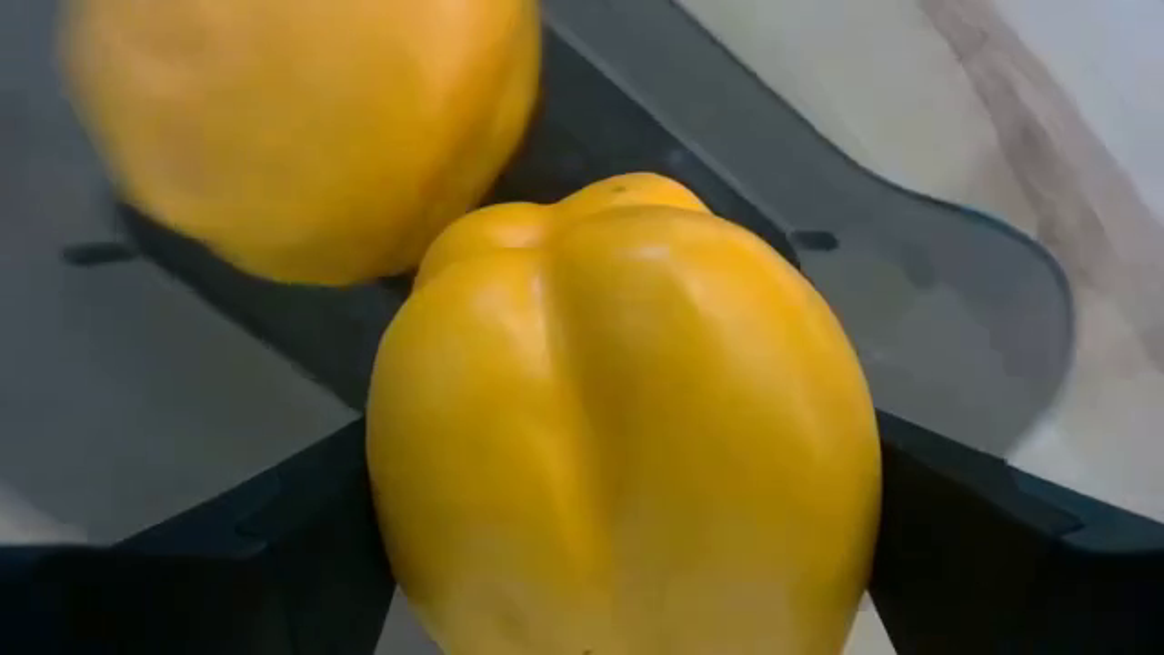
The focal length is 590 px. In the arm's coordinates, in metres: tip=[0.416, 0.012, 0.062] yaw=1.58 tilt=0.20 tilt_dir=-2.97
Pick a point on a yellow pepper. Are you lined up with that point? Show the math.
Yellow pepper: at (624, 455)
Where the gripper would land: (637, 427)
Error right in the image ≈ -0.004 m
Error up in the image ≈ 0.009 m, ignoring height (the point only appears below the landing spot because of the viewpoint)
Image right, in the arm's axes = (cos(yaw), sin(yaw)) = (cos(1.58), sin(1.58)) = (-0.009, 1.000)
Image up, in the arm's axes = (-sin(yaw), cos(yaw)) = (-1.000, -0.009)
Move = error right · image right + error up · image up = -0.004 · (-0.009, 1.000) + 0.009 · (-1.000, -0.009) = (-0.009, -0.004) m
Goal = tip + move = (0.416, 0.012) + (-0.009, -0.004) = (0.407, 0.008) m
Distance to move = √((-0.009)² + (-0.004)²) = 0.010 m
Lined up (within 0.02 m)? 0.010 < 0.02, so yes
